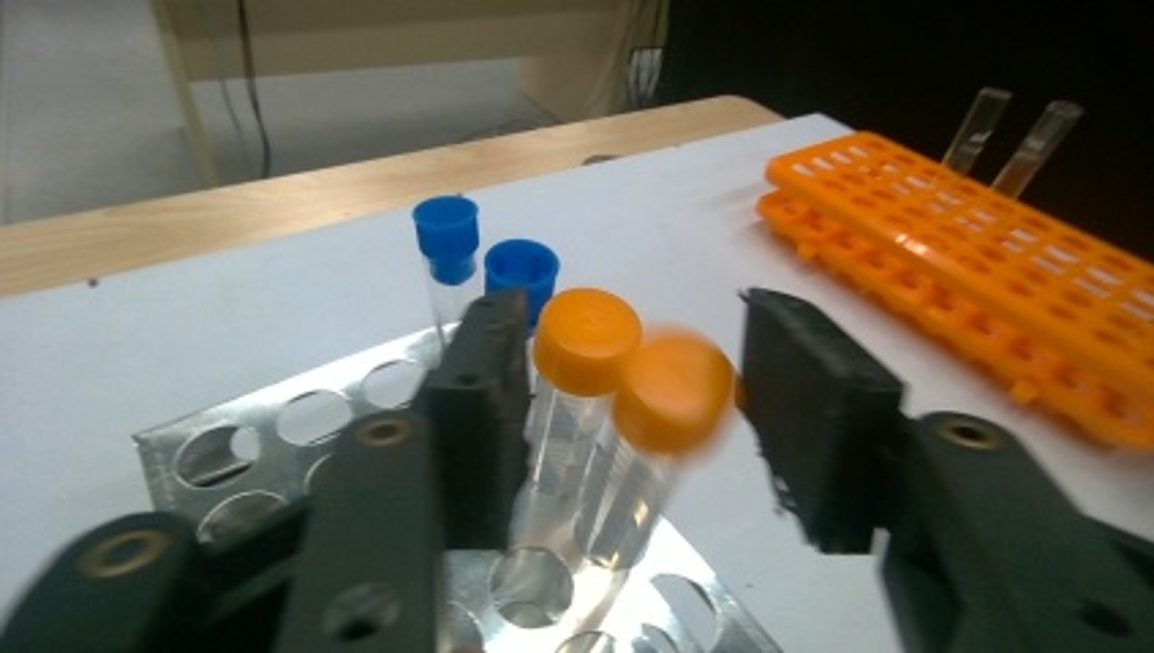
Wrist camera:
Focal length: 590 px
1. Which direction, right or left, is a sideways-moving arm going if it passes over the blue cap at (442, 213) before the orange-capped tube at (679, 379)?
Right
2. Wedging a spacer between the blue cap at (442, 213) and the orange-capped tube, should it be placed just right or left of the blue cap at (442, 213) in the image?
Right
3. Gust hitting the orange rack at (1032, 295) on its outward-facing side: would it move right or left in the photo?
Left
